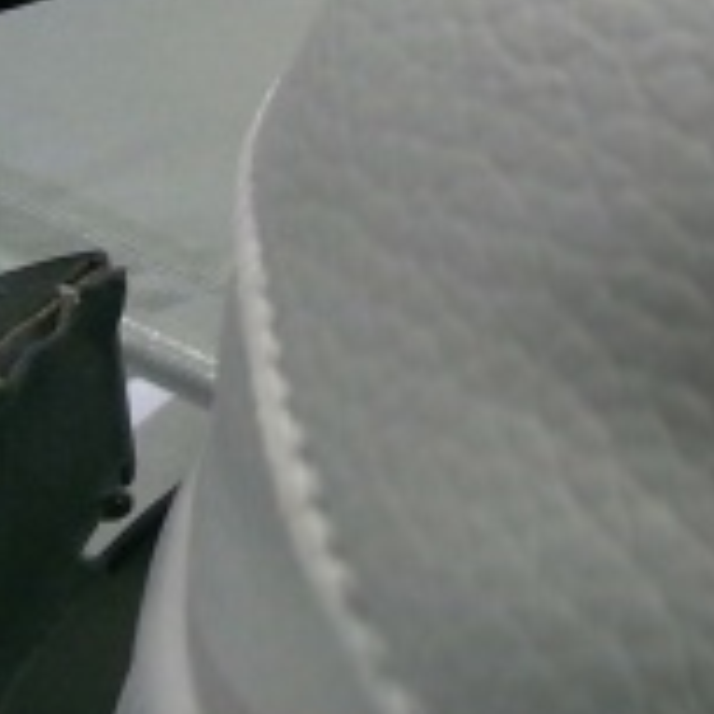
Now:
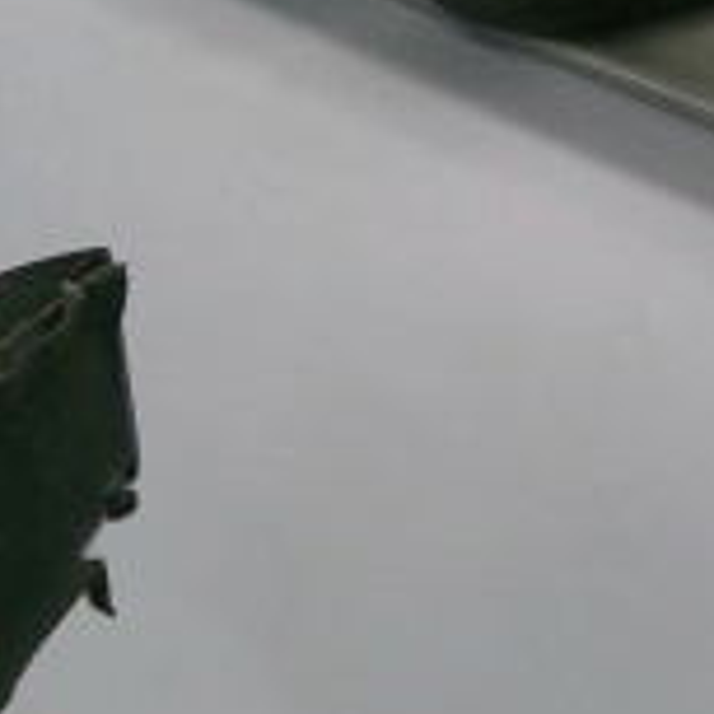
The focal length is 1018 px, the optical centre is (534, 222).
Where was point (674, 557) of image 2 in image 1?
out of view
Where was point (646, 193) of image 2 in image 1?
out of view
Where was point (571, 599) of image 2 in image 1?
out of view
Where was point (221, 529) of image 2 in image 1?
out of view
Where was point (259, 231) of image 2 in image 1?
out of view
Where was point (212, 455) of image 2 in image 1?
out of view
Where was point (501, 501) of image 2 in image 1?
out of view
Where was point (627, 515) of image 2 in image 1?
out of view
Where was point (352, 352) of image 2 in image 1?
out of view
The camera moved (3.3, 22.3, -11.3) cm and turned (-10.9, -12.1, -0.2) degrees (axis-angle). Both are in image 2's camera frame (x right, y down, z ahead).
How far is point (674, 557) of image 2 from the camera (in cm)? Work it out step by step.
Same point in image 1: out of view, so can't triangulate
Depth ≈ 23.5 cm
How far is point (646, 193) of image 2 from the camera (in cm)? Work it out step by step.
Same point in image 1: out of view, so can't triangulate
Depth ≈ 32.8 cm
